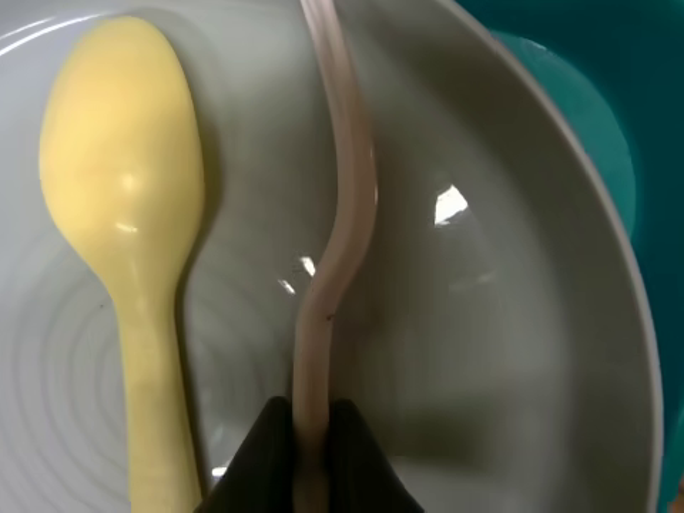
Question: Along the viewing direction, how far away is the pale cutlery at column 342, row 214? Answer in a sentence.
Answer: The camera is 3.7 inches from the pale cutlery at column 342, row 214.

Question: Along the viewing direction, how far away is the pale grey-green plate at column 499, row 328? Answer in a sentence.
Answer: The camera is 3.7 inches from the pale grey-green plate at column 499, row 328.

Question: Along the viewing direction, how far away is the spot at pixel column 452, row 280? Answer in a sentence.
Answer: The camera is 3.7 inches from the spot at pixel column 452, row 280.

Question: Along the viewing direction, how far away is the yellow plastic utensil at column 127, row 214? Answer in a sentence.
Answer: The camera is 3.3 inches from the yellow plastic utensil at column 127, row 214.

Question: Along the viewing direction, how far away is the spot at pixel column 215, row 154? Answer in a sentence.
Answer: The camera is 3.7 inches from the spot at pixel column 215, row 154.

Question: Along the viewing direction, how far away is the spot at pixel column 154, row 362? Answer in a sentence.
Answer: The camera is 3.7 inches from the spot at pixel column 154, row 362.

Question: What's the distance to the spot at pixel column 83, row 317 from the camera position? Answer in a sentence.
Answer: I'd estimate 4.0 inches.

